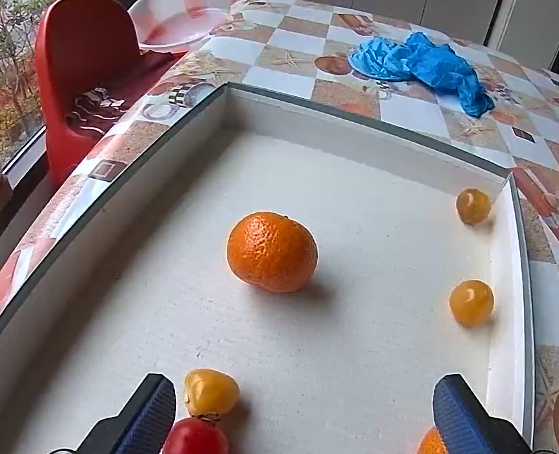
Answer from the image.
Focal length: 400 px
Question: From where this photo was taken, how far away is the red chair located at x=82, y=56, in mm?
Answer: 766 mm or so.

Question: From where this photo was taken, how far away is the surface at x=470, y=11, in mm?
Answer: 1340 mm or so.

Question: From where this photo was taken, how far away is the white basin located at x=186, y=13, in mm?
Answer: 1209 mm or so.

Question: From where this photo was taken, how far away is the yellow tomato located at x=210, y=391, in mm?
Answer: 134 mm or so.

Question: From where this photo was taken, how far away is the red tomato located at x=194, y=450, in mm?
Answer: 117 mm or so.

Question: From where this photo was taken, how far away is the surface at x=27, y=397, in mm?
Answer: 138 mm or so.

